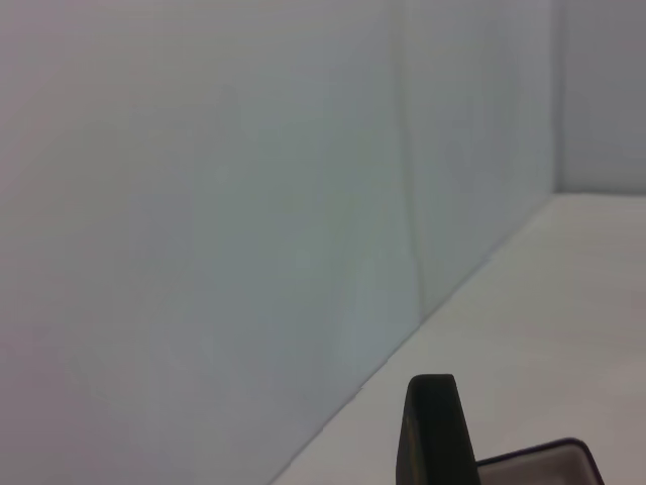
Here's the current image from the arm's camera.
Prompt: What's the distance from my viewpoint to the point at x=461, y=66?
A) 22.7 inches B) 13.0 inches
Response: A

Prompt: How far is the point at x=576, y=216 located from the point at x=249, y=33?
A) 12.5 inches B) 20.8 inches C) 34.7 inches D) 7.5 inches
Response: B

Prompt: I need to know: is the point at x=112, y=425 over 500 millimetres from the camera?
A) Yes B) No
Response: B

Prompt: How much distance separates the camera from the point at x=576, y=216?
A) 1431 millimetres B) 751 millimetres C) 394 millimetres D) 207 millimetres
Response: B

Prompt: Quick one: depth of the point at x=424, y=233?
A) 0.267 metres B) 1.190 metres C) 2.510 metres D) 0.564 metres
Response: D

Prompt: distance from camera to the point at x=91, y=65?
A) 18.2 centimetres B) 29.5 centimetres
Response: B

